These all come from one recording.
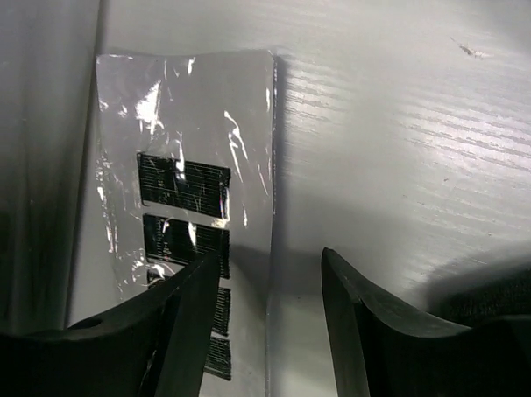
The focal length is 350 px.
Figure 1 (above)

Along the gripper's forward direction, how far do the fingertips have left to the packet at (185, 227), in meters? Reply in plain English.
Still 0.013 m.

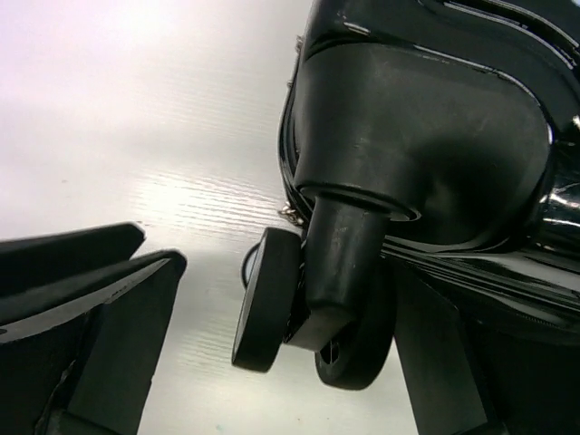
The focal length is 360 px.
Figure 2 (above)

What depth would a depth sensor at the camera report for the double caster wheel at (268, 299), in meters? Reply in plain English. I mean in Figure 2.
Around 0.121 m.

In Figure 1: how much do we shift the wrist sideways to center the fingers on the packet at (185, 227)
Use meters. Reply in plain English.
Roughly 0.038 m to the left for the packet at (185, 227).

